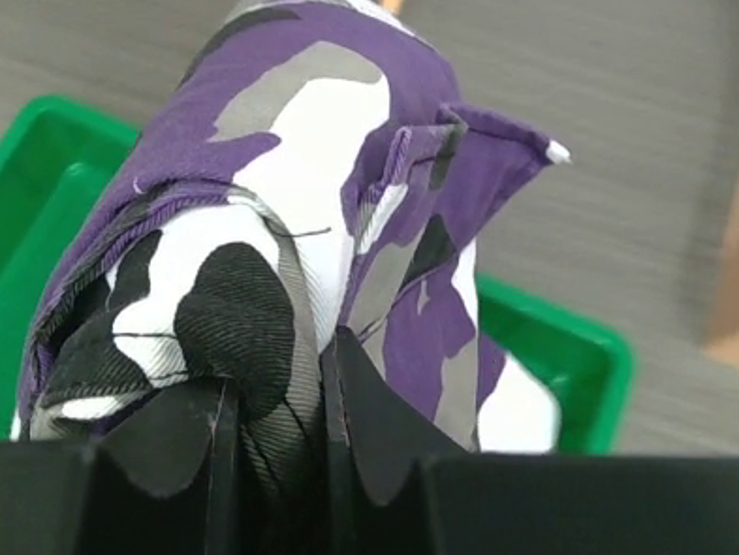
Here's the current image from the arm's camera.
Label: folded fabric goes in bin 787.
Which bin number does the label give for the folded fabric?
The label gives bin 787.

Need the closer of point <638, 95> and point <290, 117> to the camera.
point <290, 117>

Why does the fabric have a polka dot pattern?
It's a camouflage pattern, not polka dots.

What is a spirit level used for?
It is used to check whether a surface is level or upright.

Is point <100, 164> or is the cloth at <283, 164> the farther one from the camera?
point <100, 164>

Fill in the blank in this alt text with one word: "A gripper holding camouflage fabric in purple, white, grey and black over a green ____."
Tray

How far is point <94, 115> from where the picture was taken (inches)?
16.2 inches

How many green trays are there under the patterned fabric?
There is one green tray.

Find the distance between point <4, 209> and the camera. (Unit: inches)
16.3 inches

